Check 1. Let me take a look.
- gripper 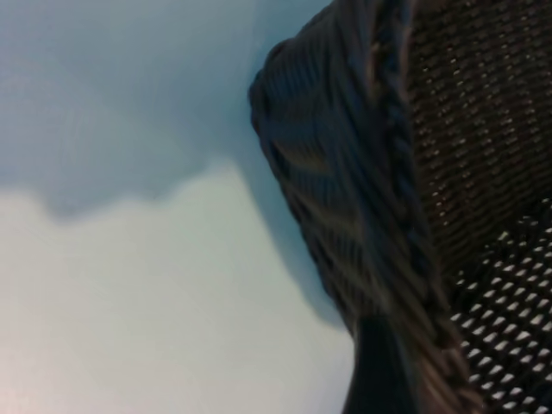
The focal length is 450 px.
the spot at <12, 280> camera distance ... 16.8 centimeters
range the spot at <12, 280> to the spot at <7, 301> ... 0.8 centimeters
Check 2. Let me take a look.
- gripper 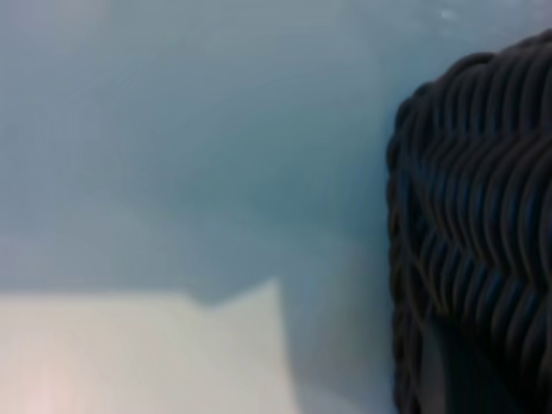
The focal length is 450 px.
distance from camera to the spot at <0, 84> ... 13.0 centimeters
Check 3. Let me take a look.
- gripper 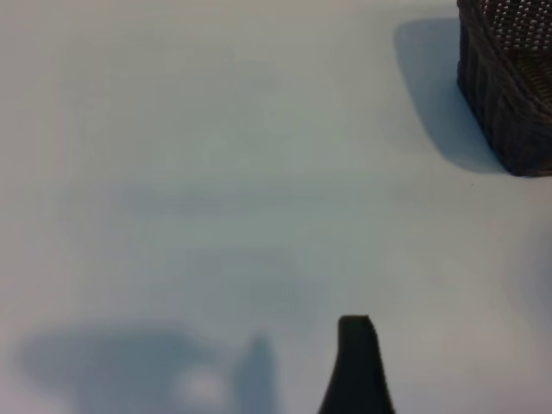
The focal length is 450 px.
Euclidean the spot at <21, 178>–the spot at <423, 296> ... 29.4 centimeters
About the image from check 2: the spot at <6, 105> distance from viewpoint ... 13.1 centimeters
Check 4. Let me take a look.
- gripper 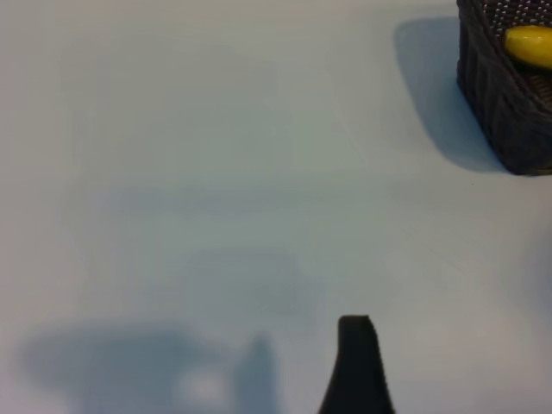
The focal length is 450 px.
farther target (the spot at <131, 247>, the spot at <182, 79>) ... the spot at <182, 79>
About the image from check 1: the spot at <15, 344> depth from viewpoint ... 17.1 centimeters
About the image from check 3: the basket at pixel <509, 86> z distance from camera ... 30.0 centimeters
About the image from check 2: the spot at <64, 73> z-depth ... 13.2 centimeters
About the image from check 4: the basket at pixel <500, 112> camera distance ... 33.3 centimeters
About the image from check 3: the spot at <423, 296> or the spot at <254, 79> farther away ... the spot at <254, 79>
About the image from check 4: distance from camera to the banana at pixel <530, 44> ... 38.2 centimeters
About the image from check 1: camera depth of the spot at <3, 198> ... 16.5 centimeters
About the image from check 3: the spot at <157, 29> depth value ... 42.4 centimeters
